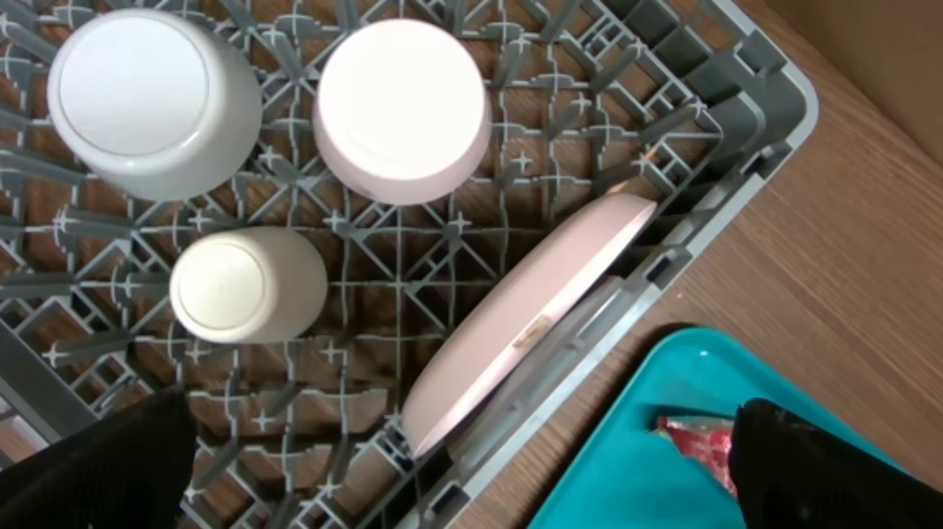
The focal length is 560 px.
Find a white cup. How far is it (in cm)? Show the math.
Position in the image: (154, 89)
Opposite edges: (101, 175), (206, 31)
Size in pixels = √((206 - 101)² + (175 - 31)²) = 178 px
True size ≈ 10.1 cm
Distance from the camera = focal length × true size / size in pixels = 560 × 10.1 / 178 = 31.8 cm
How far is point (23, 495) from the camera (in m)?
0.06
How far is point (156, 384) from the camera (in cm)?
38.0
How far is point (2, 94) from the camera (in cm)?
39.4
